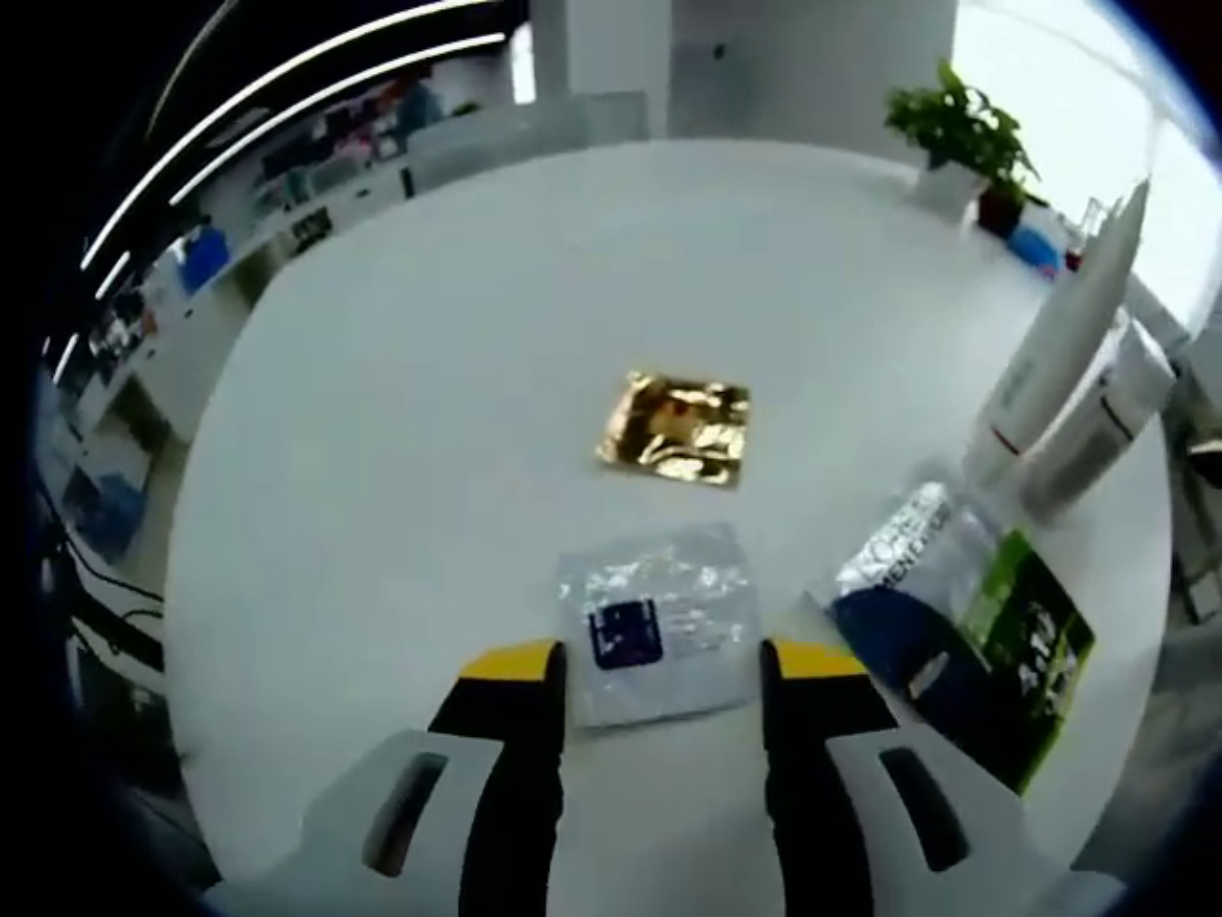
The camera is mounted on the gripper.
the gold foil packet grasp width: 2.5 inches
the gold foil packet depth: 7.5 inches
